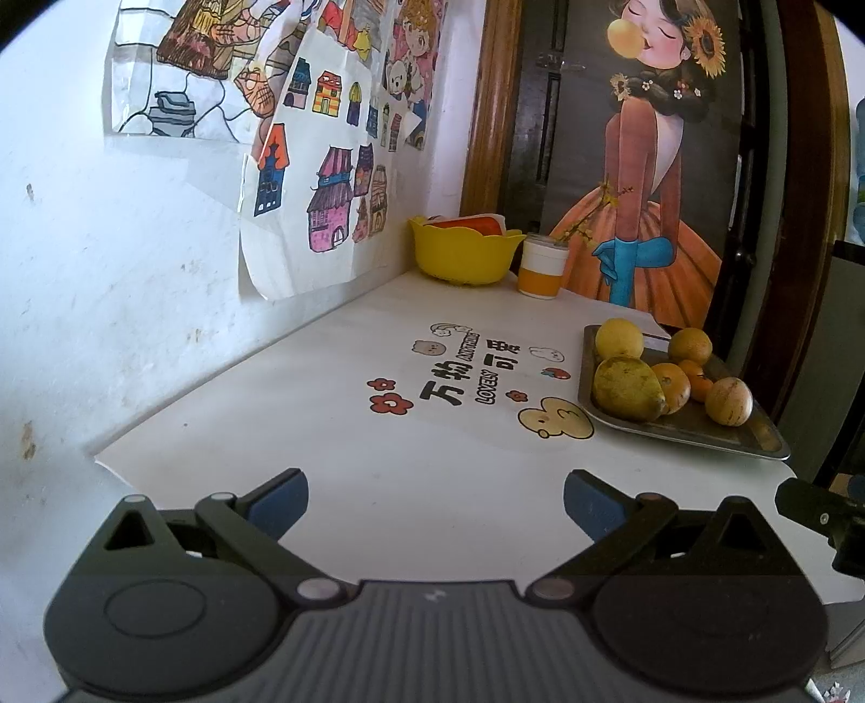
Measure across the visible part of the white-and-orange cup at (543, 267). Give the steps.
Real span ≈ 7.6 cm
Edges: (520, 263), (563, 271)
Span in pixels = √((563 - 520)² + (271 - 263)²) = 44 px
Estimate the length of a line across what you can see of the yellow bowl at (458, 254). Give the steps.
Real span ≈ 16.6 cm
Edges: (415, 247), (511, 259)
Span in pixels = √((511 - 415)² + (259 - 247)²) = 97 px
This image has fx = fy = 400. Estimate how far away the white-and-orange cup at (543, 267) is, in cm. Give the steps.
Distance from the camera = focal length · real span / span in pixels = 400 · 7.6 / 44 = 69.1 cm
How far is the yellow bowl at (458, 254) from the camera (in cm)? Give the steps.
Distance from the camera = focal length · real span / span in pixels = 400 · 16.6 / 97 = 68.5 cm
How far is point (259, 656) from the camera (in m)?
0.038
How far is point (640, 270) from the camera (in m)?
1.003
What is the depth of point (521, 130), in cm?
87.7
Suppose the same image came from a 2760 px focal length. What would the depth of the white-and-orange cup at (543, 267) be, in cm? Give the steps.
Distance from the camera = focal length · real span / span in pixels = 2760 · 7.6 / 44 = 476.7 cm
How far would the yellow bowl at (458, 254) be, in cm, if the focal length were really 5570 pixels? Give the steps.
Distance from the camera = focal length · real span / span in pixels = 5570 · 16.6 / 97 = 953.2 cm
